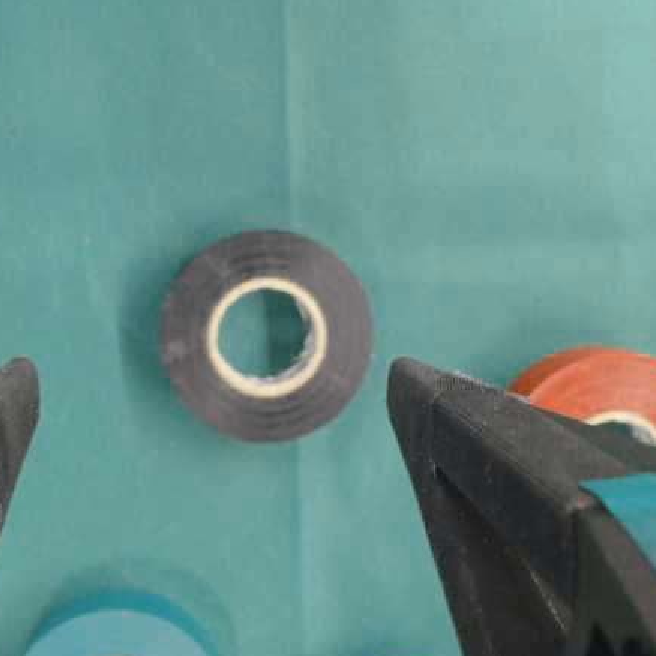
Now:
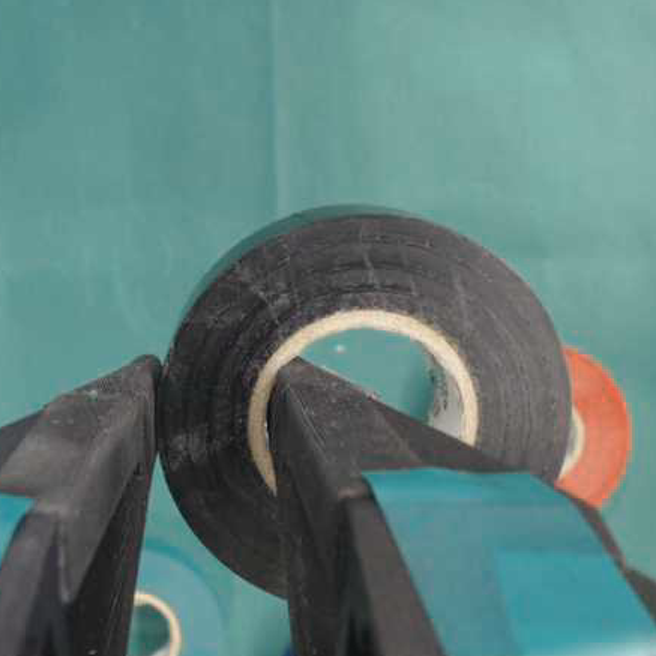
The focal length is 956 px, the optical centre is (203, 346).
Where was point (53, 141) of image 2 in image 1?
[4, 99]
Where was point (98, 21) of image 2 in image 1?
out of view
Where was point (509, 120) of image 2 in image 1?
[581, 67]
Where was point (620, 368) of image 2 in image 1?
out of view
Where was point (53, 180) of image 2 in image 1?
[6, 149]
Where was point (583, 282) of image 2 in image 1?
out of view
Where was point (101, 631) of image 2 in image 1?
on the gripper
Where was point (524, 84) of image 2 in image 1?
[601, 21]
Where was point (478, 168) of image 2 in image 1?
[541, 129]
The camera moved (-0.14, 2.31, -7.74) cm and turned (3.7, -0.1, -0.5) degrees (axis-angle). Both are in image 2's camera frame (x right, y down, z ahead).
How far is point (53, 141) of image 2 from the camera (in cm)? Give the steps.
Match in image 1: (4, 99)
Lens distortion: small
With the camera's turn undone = (4, 99) rotated by (-3.7, 0.1, 0.5) degrees = (10, 162)
Shift in x = 10 - 53 = -43 px
Pixels from centre = 10 - 203 = -193 px
Depth = (focal length * move right - pixels from centre * move ahead) / shift = (956 * (-0.14) - (-193) * (-7.74)) / (-43) = (-133.84 - 1493.82) / (-43) = -1627.66 / (-43) = 37.9 cm
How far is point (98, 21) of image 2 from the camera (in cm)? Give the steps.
Match in image 1: out of view, so can't triangulate
Depth ≈ 38.4 cm
